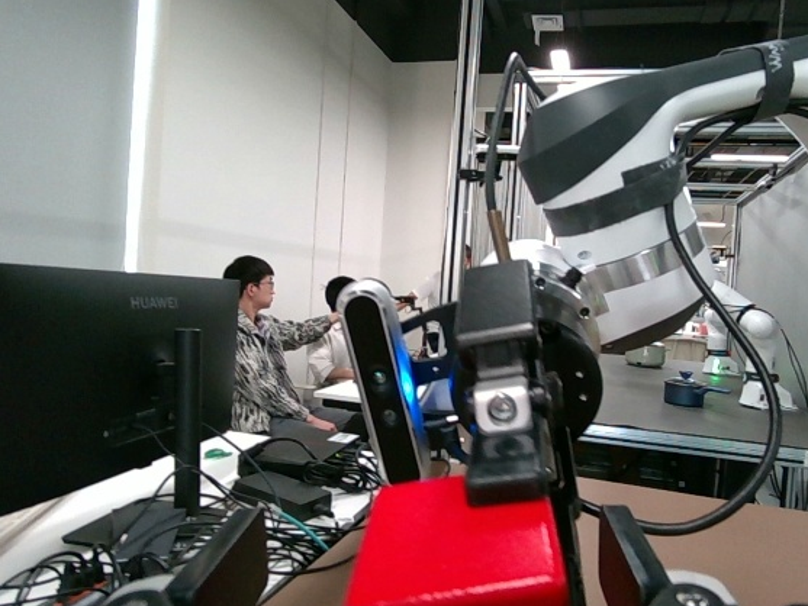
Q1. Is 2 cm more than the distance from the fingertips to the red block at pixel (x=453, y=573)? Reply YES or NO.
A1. NO.

